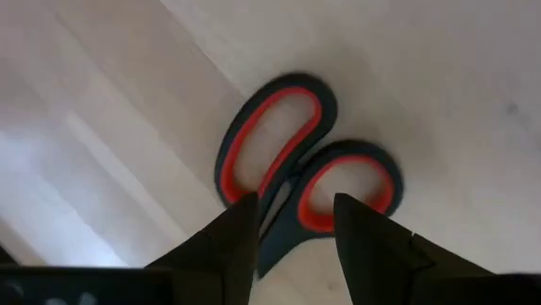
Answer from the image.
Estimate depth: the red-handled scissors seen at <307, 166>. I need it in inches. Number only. 5.0
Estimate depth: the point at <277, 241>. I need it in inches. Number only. 5.5
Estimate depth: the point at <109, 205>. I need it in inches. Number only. 7.2
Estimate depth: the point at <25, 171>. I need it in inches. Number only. 7.8
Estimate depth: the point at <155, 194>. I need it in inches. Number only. 6.6
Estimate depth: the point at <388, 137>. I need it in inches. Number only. 4.7
